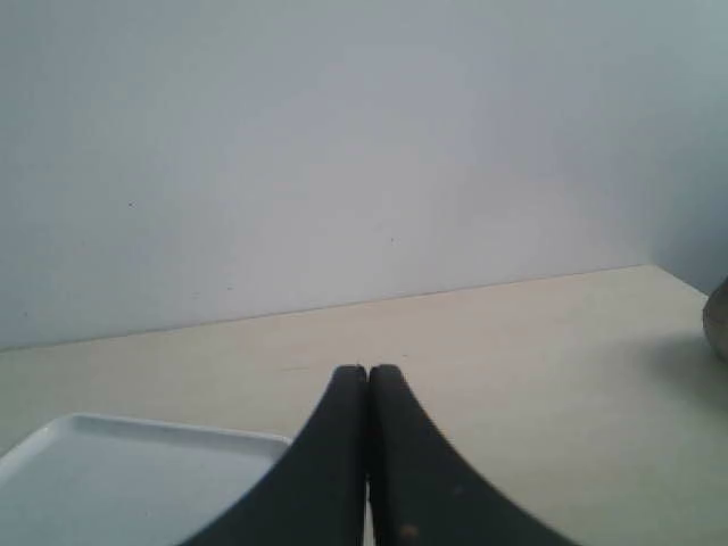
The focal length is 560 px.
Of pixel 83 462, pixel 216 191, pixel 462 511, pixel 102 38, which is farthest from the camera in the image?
pixel 216 191

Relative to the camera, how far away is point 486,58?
61.8 cm

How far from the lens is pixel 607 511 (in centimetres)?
37.2

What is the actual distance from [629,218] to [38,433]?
0.689 meters

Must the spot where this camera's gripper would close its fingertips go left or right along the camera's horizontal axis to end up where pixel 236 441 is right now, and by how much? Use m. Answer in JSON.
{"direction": "left", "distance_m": 0.108}

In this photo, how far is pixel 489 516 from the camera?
6.6cm

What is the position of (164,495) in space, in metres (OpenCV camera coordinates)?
(-0.148, 0.182, 0.423)

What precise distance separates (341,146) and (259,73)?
11.7 cm

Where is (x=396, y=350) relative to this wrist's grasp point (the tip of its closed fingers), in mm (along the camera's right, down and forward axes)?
(34, 71, 474)

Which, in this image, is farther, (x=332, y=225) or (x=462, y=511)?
(x=332, y=225)

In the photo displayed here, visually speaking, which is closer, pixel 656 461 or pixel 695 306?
pixel 656 461

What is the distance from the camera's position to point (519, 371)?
53.6 cm

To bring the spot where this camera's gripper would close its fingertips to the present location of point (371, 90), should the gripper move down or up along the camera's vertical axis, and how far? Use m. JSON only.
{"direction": "up", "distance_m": 0.212}

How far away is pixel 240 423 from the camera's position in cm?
49.9

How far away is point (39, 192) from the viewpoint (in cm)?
62.9

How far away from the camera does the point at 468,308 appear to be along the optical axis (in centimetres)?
67.4

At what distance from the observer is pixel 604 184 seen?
0.690 metres

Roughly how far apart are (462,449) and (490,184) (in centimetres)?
34.2

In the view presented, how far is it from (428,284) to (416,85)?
0.248 metres

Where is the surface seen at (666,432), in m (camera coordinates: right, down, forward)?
(0.235, 0.140, 0.439)

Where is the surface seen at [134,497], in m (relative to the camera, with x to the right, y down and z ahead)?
(-0.170, 0.183, 0.423)

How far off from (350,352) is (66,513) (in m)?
0.289

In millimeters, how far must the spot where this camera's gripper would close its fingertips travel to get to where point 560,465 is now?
350

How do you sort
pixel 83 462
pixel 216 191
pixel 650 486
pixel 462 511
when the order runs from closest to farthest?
pixel 462 511 → pixel 650 486 → pixel 83 462 → pixel 216 191

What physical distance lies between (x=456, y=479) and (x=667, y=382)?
0.502 meters

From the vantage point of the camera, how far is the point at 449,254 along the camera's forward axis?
70.7cm

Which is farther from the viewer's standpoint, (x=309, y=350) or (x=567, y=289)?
(x=567, y=289)
